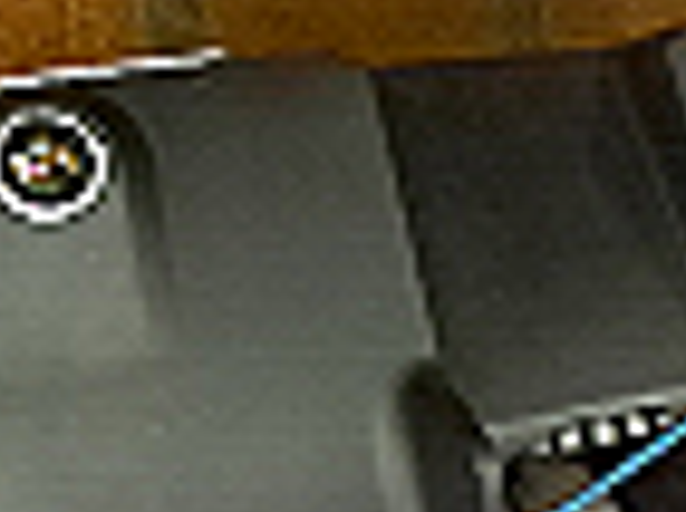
1. Does the surface at (82, 487) sit beyond the 60 cm mark from the camera?
[A] No
[B] Yes
A
2. What's the straight distance from the surface at (574, 236) over to the surface at (111, 342)?
[A] 46 cm
[B] 27 cm
B
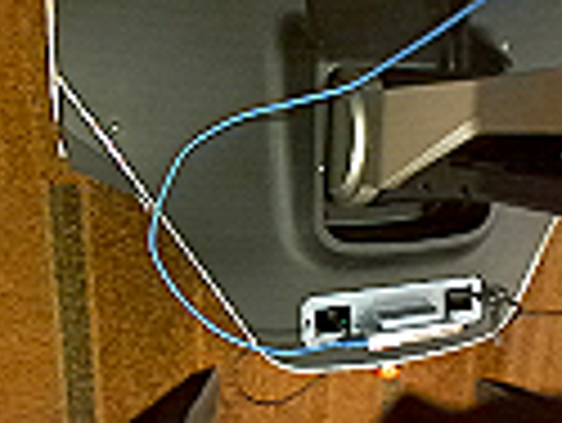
3. Does the surface at (222, 110) sit beyond the 26 cm mark from the camera?
[A] No
[B] Yes
B
4. What's the straight distance from the surface at (227, 119) over to the surface at (240, 92)?
[A] 3 cm
[B] 6 cm
[C] 12 cm
A
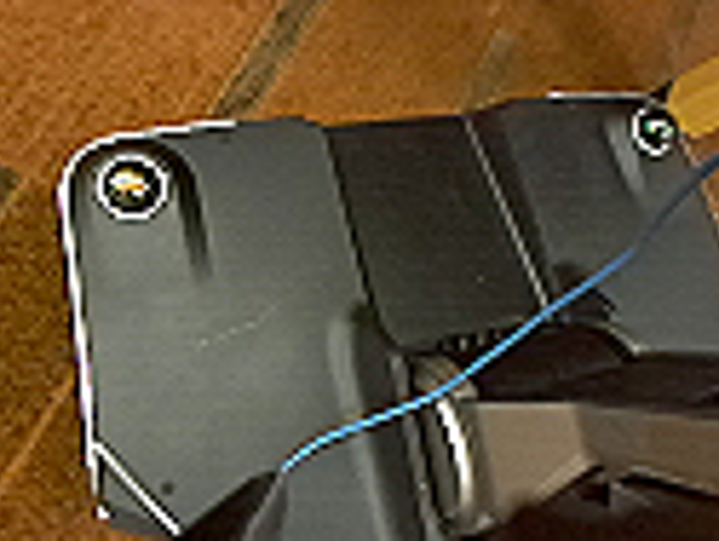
5. Does the surface at (704, 302) sit beyond the 24 cm mark from the camera?
[A] No
[B] Yes
B
6. What's the straight distance from the surface at (704, 302) over to the surface at (290, 376)?
[A] 64 cm
[B] 45 cm
[C] 31 cm
[D] 21 cm
B
